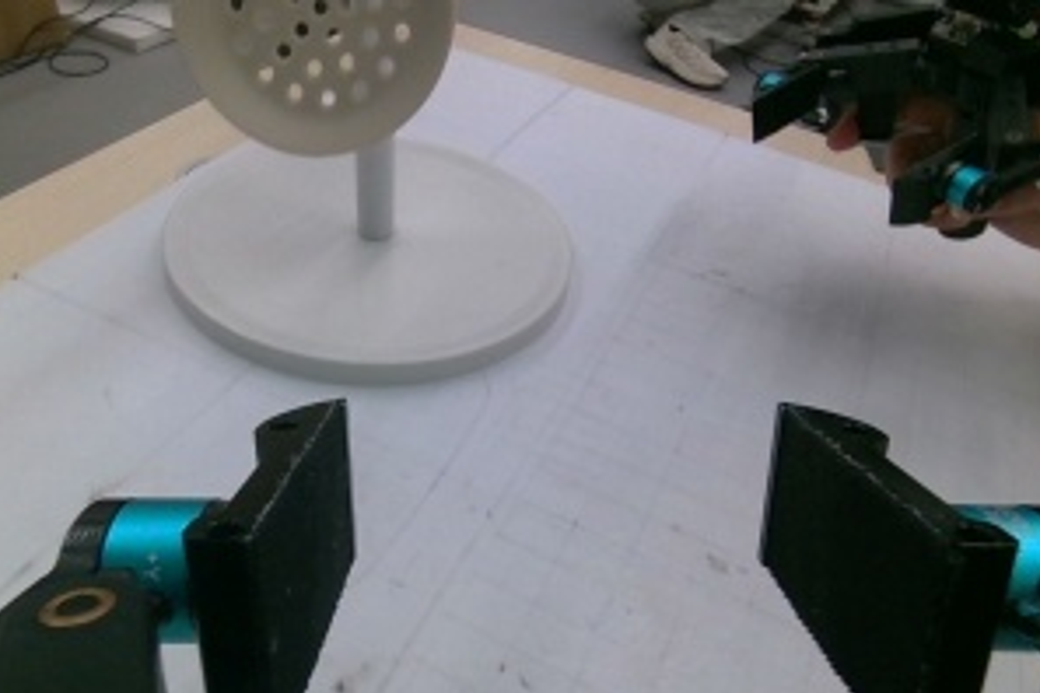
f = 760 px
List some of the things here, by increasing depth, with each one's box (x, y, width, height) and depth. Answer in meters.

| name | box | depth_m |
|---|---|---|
| white perforated disc stand | [165, 0, 406, 385] | 0.384 |
| gray shoe | [644, 24, 84, 67] | 2.094 |

